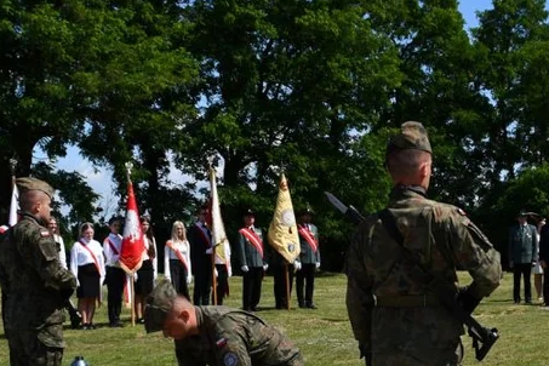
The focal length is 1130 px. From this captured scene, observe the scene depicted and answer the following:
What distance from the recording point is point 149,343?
1689 cm

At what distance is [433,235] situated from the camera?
5.49 m

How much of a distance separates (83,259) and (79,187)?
20.3m

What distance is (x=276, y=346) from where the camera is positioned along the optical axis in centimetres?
694

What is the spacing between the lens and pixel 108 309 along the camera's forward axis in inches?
867

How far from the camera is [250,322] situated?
6840 mm

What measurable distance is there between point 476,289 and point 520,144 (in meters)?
50.8

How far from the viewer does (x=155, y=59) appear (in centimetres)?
3905

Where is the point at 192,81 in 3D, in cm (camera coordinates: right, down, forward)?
(-286, -356, 4109)

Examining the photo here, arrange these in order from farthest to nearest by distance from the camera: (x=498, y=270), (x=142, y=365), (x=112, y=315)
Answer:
(x=112, y=315) → (x=142, y=365) → (x=498, y=270)

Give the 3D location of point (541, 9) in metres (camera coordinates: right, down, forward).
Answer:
(13.45, -8.83, 56.69)

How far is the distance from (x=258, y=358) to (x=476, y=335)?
5.27ft

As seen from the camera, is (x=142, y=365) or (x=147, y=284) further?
(x=147, y=284)

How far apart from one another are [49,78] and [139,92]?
9.29ft

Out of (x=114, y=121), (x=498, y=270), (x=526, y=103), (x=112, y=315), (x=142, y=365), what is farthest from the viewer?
(x=526, y=103)

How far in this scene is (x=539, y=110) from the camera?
53.5 metres

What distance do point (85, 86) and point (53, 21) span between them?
7.14 feet

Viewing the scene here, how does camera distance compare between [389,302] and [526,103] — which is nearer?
[389,302]

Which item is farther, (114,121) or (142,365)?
(114,121)

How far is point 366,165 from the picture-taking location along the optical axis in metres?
44.0

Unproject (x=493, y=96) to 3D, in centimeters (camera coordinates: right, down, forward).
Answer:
(1075, -429, 5516)

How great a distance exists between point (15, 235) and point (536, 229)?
15855 mm

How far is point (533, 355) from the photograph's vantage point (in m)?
14.0
